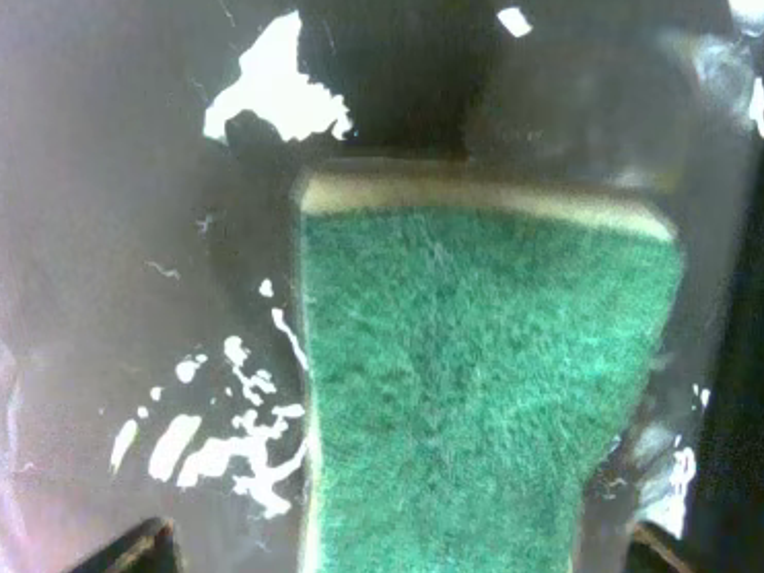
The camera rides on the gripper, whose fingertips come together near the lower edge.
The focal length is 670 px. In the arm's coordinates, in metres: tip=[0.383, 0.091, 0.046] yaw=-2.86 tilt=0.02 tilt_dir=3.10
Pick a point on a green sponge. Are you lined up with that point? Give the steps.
Green sponge: pixel (466, 345)
Where the gripper would land: (395, 467)
Offset right in the image ≈ 0.011 m
Offset up in the image ≈ 0.024 m
Image right, in the arm's axes = (cos(yaw), sin(yaw)) = (cos(-2.86), sin(-2.86)) = (-0.961, -0.278)
Image up, in the arm's axes = (-sin(yaw), cos(yaw)) = (0.278, -0.961)
Move = offset right × image right + offset up × image up = 0.011 × (-0.961, -0.278) + 0.024 × (0.278, -0.961) = (-0.004, -0.026) m
New position = tip + move = (0.383, 0.091) + (-0.004, -0.026) = (0.379, 0.065) m
Length of the move = √((-0.004)² + (-0.026)²) = 0.026 m
Lined up (within 0.02 m)? 0.026 ≥ 0.02, so no
